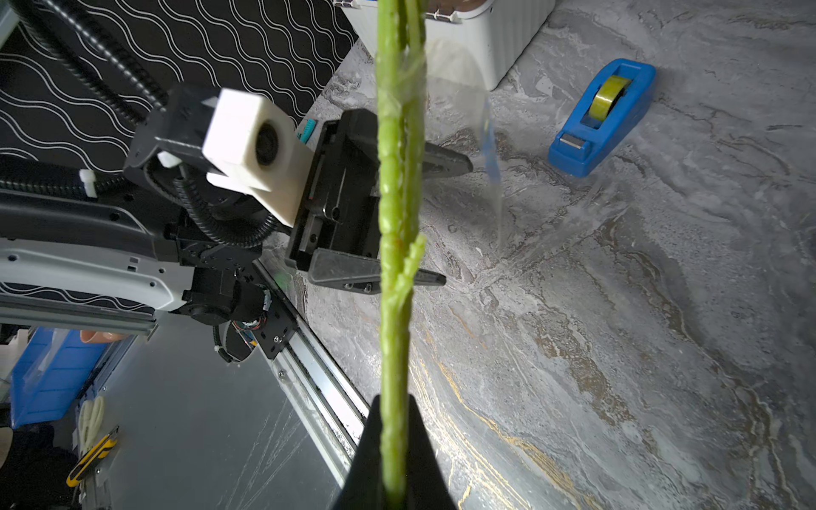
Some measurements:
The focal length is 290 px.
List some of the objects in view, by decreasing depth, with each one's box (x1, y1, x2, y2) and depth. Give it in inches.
1. yellow utility knife: [66, 426, 119, 487]; 23.3 in
2. white plastic basket: [334, 0, 555, 90]; 14.7 in
3. blue tape dispenser: [548, 59, 656, 177]; 12.5 in

